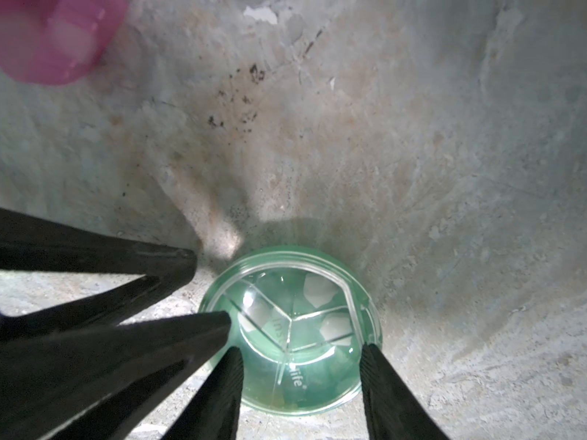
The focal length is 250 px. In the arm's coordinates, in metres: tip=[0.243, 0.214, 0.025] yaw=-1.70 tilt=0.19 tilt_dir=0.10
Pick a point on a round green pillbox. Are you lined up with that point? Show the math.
Round green pillbox: at (292, 305)
Spot straight below the gripper: (296, 327)
Offset right in the image ≈ -0.002 m
Offset up in the image ≈ 0.010 m
Image right, in the arm's axes = (cos(yaw), sin(yaw)) = (cos(-1.70), sin(-1.70)) = (-0.129, -0.992)
Image up, in the arm's axes = (-sin(yaw), cos(yaw)) = (0.992, -0.129)
Move = offset right × image right + offset up × image up = -0.002 × (-0.129, -0.992) + 0.010 × (0.992, -0.129) = (0.010, 0.001) m
Target = tip + move = (0.243, 0.214) + (0.010, 0.001) = (0.253, 0.215) m
Length of the move = √(0.010² + 0.001²) = 0.010 m
Lined up (within 0.02 m)? 0.010 < 0.02, so yes
